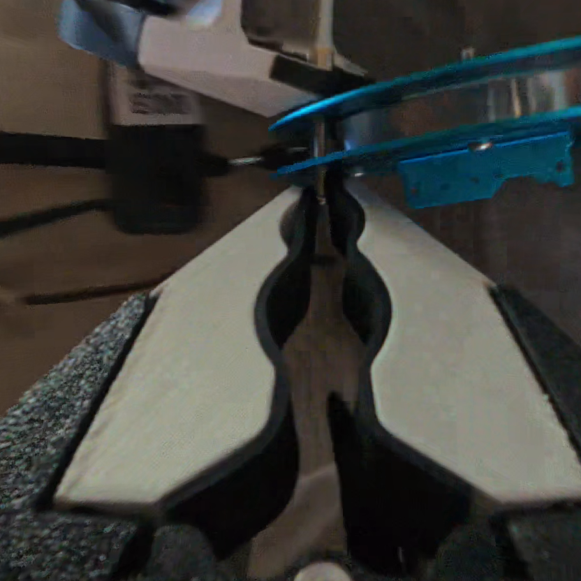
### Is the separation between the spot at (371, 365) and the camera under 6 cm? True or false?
false

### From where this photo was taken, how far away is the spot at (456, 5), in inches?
8.4 in, roughly.

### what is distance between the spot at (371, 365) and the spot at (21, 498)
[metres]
Close to 0.045 m.

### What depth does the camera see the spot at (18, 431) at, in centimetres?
The depth is 7.6 cm.

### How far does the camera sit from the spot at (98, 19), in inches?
It's about 6.5 in away.

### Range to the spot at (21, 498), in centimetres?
6.9 cm from the camera.

